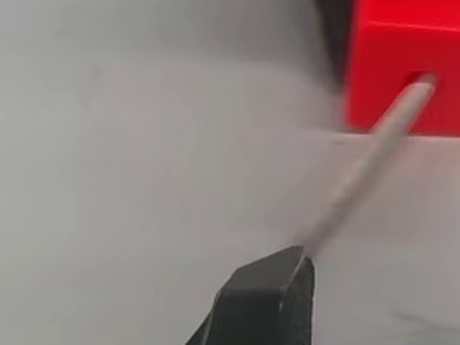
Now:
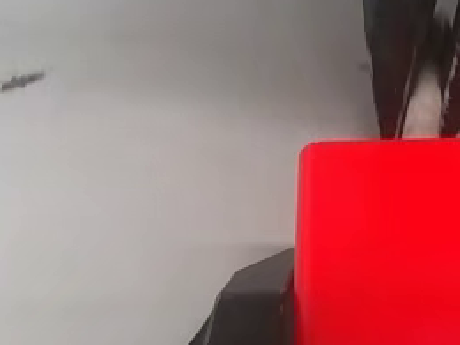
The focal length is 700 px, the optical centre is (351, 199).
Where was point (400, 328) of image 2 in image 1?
[410, 38]
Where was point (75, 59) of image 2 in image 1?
out of view
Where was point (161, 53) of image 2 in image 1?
out of view
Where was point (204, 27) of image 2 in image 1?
out of view
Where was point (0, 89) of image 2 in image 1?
out of view
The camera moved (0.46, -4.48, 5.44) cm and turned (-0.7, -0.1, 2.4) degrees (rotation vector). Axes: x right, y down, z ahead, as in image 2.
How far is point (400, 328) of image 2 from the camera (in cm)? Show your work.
Same point in image 1: (410, 38)
Lens distortion: small
Corrected for the turn = (410, 38) rotated by (0.7, 0.1, -2.4) degrees = (404, 27)
Parallax in y = 27 - 328 = -301 px
Pixels from centre = 27 - 199 = -172 px
Depth = (focal length * move down - pixels from centre * move ahead) / parallax = (700 * (-4.48) - (-172) * 5.44) / (-301) = (-3136 - (-935.68)) / (-301) = -2200.32 / (-301) = 7.3 cm
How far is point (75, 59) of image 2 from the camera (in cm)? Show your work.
Same point in image 1: out of view, so can't triangulate
Depth: about 12.0 cm
